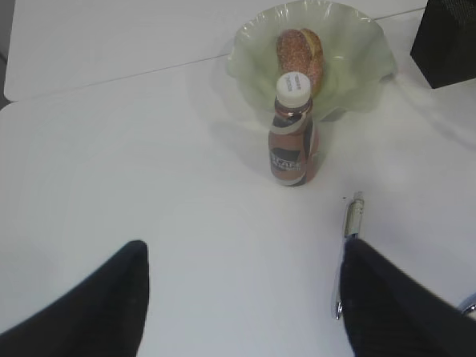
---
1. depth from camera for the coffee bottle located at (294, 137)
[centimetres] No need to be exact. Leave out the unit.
40
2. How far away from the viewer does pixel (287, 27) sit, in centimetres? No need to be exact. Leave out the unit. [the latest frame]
58
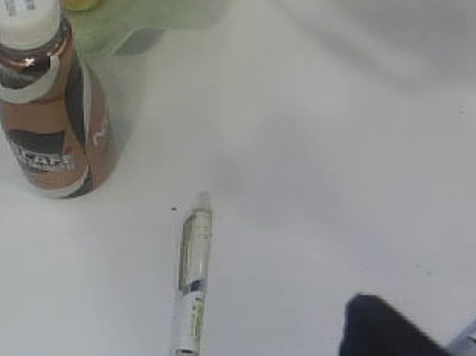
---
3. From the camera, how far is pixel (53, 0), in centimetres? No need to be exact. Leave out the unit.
31
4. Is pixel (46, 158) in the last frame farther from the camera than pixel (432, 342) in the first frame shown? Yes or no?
yes
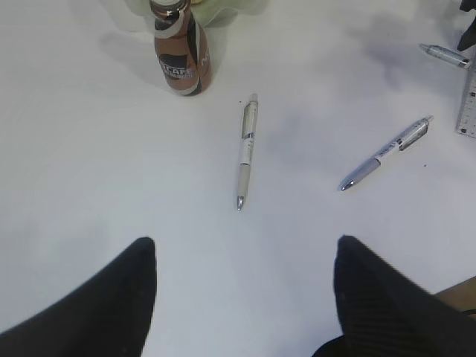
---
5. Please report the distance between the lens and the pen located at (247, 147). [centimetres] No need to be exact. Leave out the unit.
43
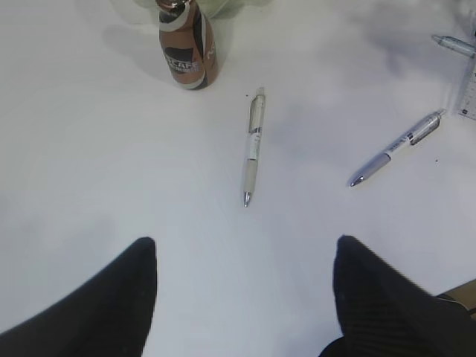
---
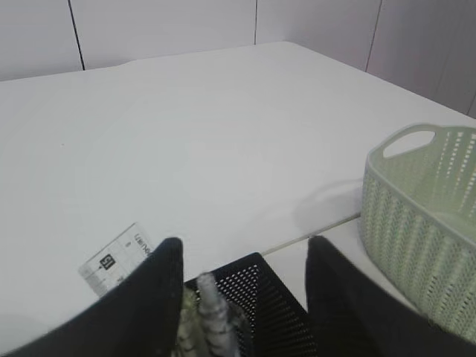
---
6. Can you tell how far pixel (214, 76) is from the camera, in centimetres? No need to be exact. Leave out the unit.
70
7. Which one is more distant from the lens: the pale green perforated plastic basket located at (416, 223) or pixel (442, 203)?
pixel (442, 203)
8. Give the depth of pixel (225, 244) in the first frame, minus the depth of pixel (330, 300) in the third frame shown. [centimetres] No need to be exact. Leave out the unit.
8
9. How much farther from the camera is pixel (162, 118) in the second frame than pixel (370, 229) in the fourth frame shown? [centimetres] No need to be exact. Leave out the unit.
7
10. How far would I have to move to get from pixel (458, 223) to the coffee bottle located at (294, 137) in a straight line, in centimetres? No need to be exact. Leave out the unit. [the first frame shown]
21
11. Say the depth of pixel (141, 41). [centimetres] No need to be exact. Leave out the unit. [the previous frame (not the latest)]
47
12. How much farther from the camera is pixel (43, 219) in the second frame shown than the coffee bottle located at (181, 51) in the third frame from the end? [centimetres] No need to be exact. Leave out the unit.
6
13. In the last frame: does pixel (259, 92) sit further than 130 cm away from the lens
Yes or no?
no
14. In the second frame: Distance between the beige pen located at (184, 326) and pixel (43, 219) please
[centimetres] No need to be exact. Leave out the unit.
11
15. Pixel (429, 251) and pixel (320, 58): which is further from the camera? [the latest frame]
pixel (320, 58)
